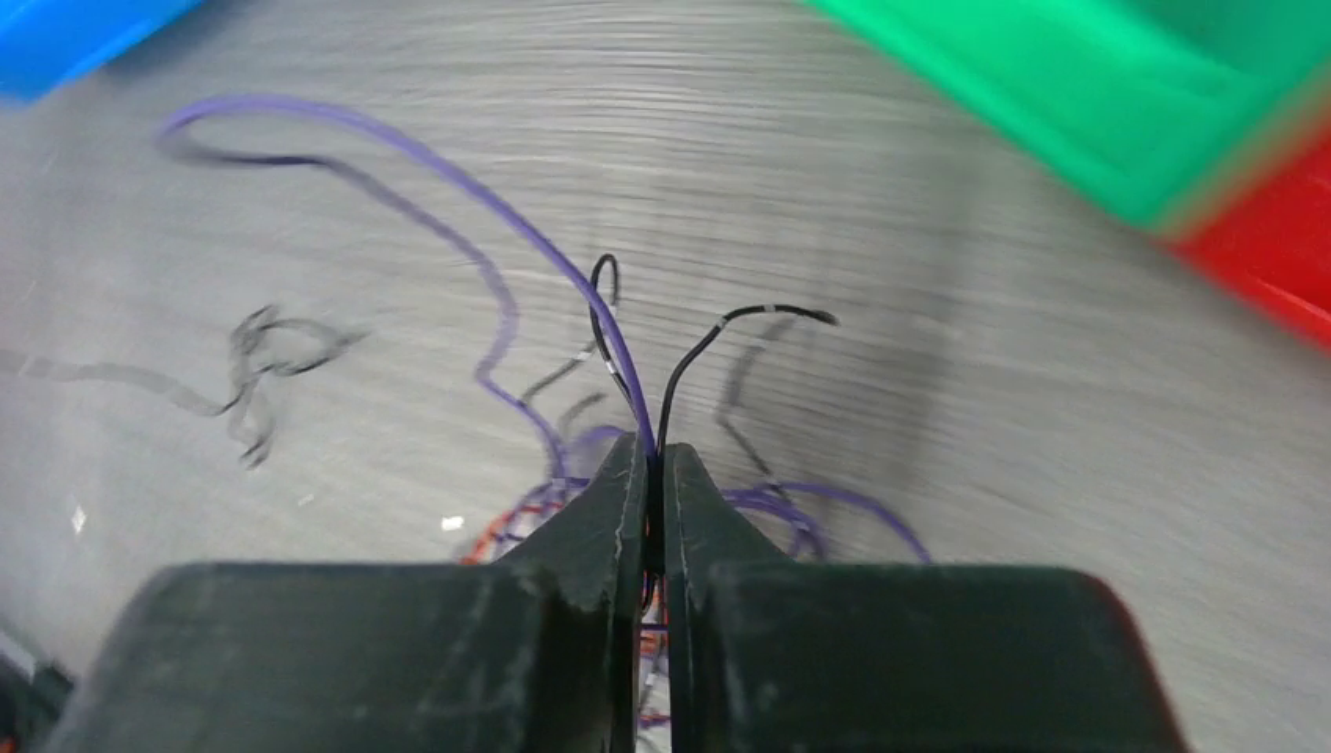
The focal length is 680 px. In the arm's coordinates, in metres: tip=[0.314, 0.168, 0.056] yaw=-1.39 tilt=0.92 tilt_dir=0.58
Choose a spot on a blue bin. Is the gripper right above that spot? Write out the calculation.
Blue bin: pixel (61, 35)
Where the gripper would land: (731, 431)
Gap right in the image ≈ -0.252 m
Gap up in the image ≈ 0.139 m
Image right, in the arm's axes = (cos(yaw), sin(yaw)) = (cos(-1.39), sin(-1.39)) = (0.180, -0.984)
Image up, in the arm's axes = (-sin(yaw), cos(yaw)) = (0.984, 0.180)
Move = gap right × image right + gap up × image up = -0.252 × (0.180, -0.984) + 0.139 × (0.984, 0.180) = (0.091, 0.273) m
New position = tip + move = (0.314, 0.168) + (0.091, 0.273) = (0.405, 0.441) m
Length of the move = √(0.091² + 0.273²) = 0.288 m
Lined up (within 0.02 m)? 0.288 ≥ 0.02, so no
